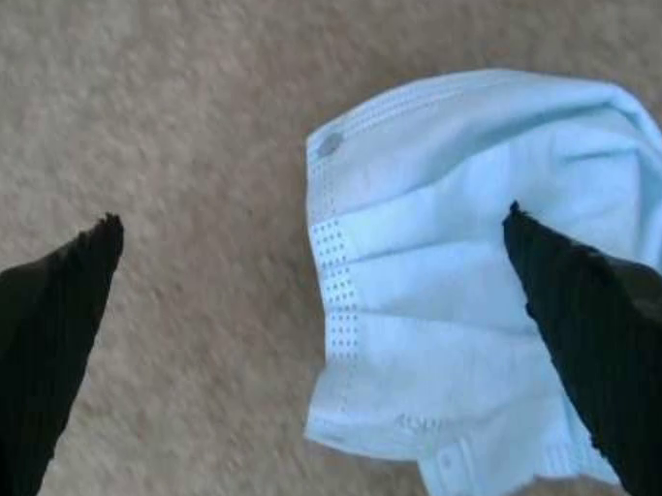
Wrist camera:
Query: depth of the point at (251,386)
Roughly is fine.
Result: 164 mm
Query: What's the camera's distance to the point at (421,34)? Roughly is fine.
Result: 145 mm
Query: Is the separation between the light blue cloth @ (481,271) and the camera under 300 mm? Answer yes or no.
Result: Yes
Query: the point at (56,223) further from lens than the point at (485,398)
Answer yes or no.
Result: Yes
